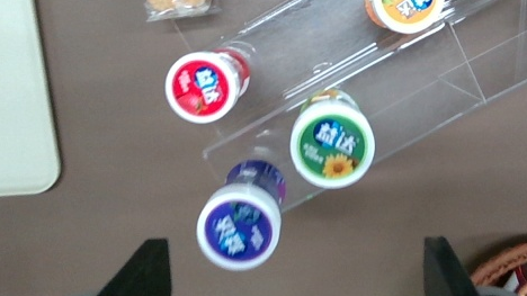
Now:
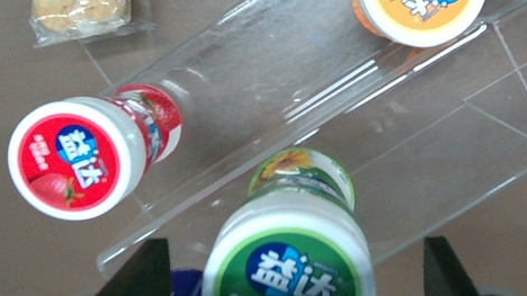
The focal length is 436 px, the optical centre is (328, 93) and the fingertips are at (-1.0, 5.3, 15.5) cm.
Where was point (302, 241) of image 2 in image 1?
[341, 119]
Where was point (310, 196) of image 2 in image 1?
[342, 104]
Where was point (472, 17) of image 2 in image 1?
[434, 18]
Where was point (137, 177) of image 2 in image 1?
[235, 101]
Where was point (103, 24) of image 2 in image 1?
[194, 8]
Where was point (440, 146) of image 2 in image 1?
[414, 94]
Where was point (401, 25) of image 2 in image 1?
[394, 20]
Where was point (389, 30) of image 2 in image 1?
[387, 23]
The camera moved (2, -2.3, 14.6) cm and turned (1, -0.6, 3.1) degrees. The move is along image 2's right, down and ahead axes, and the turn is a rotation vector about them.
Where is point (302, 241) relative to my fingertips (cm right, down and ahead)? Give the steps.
In image 1: (341, 119)
Lens distortion: small
Corrected for the turn = (341, 119) rotated by (-1, 0.6, -3.1) degrees = (347, 126)
Parallax in y = 126 - 241 = -115 px
Pixels from centre = 126 - 93 = 33 px
Depth = (focal length × move down - pixels from centre × move ahead) / parallax = (436 × (-2.3) - 33 × 14.6) / (-115) = (-1002.8 - 481.8) / (-115) = -1484.6 / (-115) = 12.9 cm
Right of the camera = (x - centre x) × depth / focal length = (302 - 328) × 12.9 / 436 = -0.8 cm
Down from the camera = (y - centre y) × depth / focal length = (241 - 93) × 12.9 / 436 = 4.4 cm
Offset = (right, down, depth) - fingertips = (-0.8, 4.4, 12.9) - (-1.0, 5.3, 15.5) = (0.2, -0.9, -2.6) cm
Would the fingertips close on that exact spot? maybe
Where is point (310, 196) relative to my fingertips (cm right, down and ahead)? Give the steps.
In image 1: (342, 104)
Lens distortion: small
Corrected for the turn = (342, 104) rotated by (-1, 0.6, -3.1) degrees = (347, 111)
Parallax in y = 111 - 196 = -85 px
Pixels from centre = 111 - 93 = 18 px
Depth = (focal length × move down - pixels from centre × move ahead) / parallax = (436 × (-2.3) - 18 × 14.6) / (-85) = (-1002.8 - 262.8) / (-85) = -1265.6 / (-85) = 14.9 cm
Right of the camera = (x - centre x) × depth / focal length = (310 - 328) × 14.9 / 436 = -0.6 cm
Down from the camera = (y - centre y) × depth / focal length = (196 - 93) × 14.9 / 436 = 3.5 cm
Offset = (right, down, depth) - fingertips = (-0.6, 3.5, 14.9) - (-1.0, 5.3, 15.5) = (0.4, -1.8, -0.6) cm
Would the fingertips close on that exact spot? no
